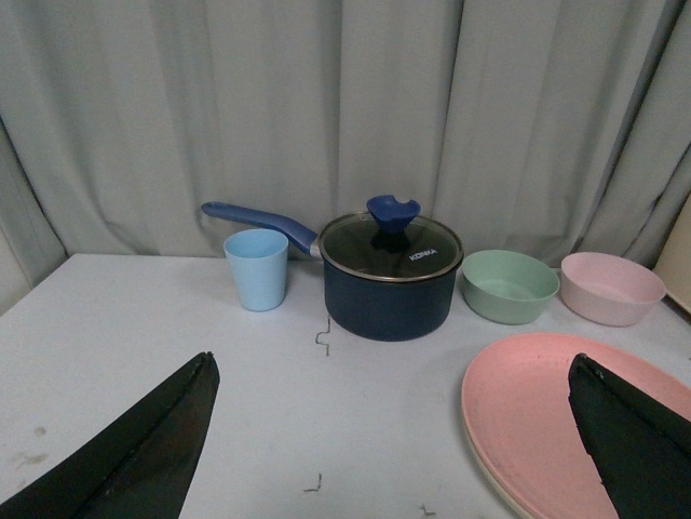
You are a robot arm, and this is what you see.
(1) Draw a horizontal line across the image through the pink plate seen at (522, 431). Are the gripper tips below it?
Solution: no
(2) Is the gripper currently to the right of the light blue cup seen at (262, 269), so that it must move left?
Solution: yes
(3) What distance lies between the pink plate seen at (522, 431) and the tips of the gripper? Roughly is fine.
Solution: 35 centimeters
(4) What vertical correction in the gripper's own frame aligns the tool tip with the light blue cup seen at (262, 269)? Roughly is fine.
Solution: 19 centimeters down
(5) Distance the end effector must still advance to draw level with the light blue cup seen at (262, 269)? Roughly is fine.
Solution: 36 centimeters
